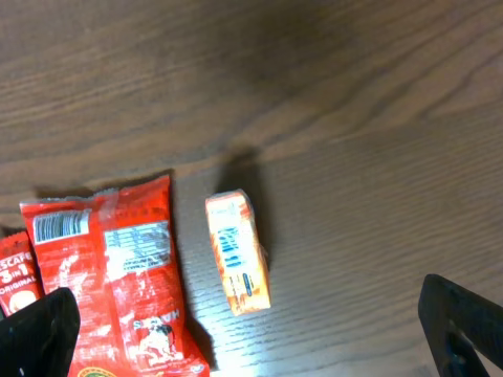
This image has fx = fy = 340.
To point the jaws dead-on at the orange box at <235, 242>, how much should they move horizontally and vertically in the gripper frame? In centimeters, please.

0.4 centimeters to the left; 4.6 centimeters down

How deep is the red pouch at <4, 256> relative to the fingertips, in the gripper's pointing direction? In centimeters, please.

12.6 centimeters

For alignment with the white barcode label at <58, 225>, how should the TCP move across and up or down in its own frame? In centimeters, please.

12.7 centimeters to the left; 5.1 centimeters down

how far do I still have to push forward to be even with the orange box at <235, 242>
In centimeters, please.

10.3 centimeters

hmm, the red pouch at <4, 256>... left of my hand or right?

left

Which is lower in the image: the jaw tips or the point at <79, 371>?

the point at <79, 371>

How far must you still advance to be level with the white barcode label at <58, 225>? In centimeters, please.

13.0 centimeters

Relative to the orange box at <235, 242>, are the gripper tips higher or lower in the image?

lower

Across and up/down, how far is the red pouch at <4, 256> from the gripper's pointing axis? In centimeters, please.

16.9 centimeters to the left; 7.4 centimeters down

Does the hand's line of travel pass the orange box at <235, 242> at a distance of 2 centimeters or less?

no

